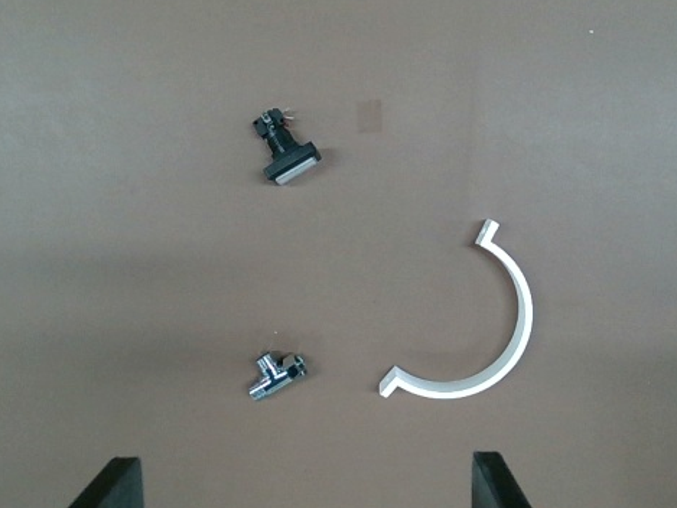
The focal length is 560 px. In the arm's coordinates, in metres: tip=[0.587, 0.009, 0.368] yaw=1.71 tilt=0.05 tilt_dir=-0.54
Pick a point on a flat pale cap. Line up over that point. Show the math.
Flat pale cap: pixel (285, 153)
Where the gripper would land: (347, 270)
Error right in the image ≈ -0.053 m
Error up in the image ≈ 0.109 m
Image right, in the arm's axes = (cos(yaw), sin(yaw)) = (cos(1.71), sin(1.71)) = (-0.139, 0.990)
Image up, in the arm's axes = (-sin(yaw), cos(yaw)) = (-0.990, -0.139)
Move = error right · image right + error up · image up = -0.053 · (-0.139, 0.990) + 0.109 · (-0.990, -0.139) = (-0.101, -0.068) m
Target = tip + move = (0.587, 0.009) + (-0.101, -0.068) = (0.486, -0.059) m
Length of the move = √((-0.101)² + (-0.068)²) = 0.122 m
Lined up already (within 0.02 m)? 0.122 ≥ 0.02, so no
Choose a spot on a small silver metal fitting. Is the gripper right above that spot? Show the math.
Small silver metal fitting: pixel (276, 374)
Where the gripper would land: (347, 270)
Error right in the image ≈ -0.069 m
Error up in the image ≈ -0.097 m
Image right, in the arm's axes = (cos(yaw), sin(yaw)) = (cos(1.71), sin(1.71)) = (-0.139, 0.990)
Image up, in the arm's axes = (-sin(yaw), cos(yaw)) = (-0.990, -0.139)
Move = error right · image right + error up · image up = -0.069 · (-0.139, 0.990) + (-0.097) · (-0.990, -0.139) = (0.106, -0.055) m
Target = tip + move = (0.587, 0.009) + (0.106, -0.055) = (0.693, -0.046) m
Length of the move = √(0.106² + (-0.055)²) = 0.119 m
Lined up (within 0.02 m)? 0.119 ≥ 0.02, so no
